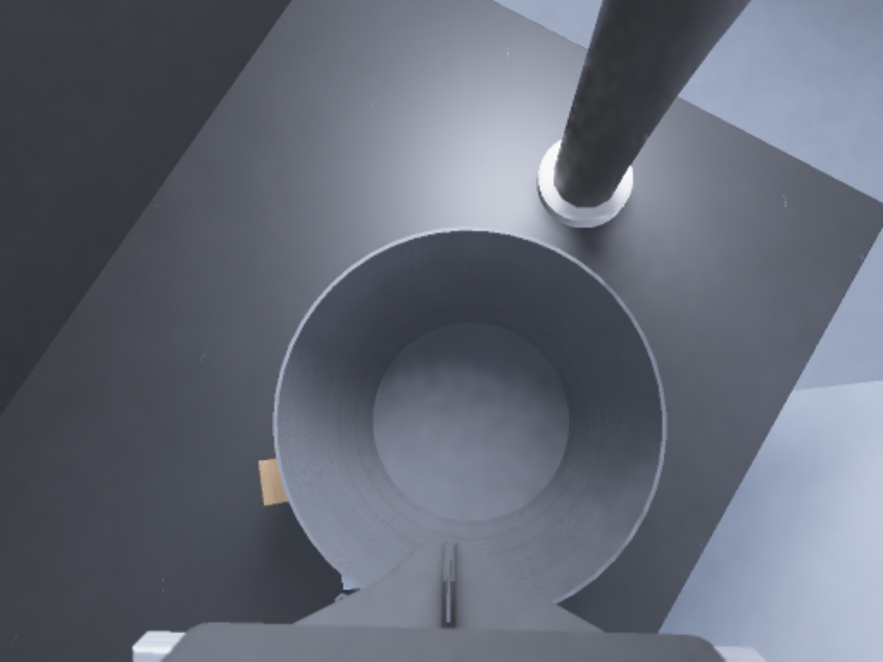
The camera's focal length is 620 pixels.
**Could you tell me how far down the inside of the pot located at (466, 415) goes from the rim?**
Approx. 7.5 in

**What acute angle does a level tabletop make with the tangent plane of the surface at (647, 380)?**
Approx. 89°

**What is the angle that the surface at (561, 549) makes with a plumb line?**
Approx. 6°

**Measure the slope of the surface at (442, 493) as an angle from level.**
Approx. 0°

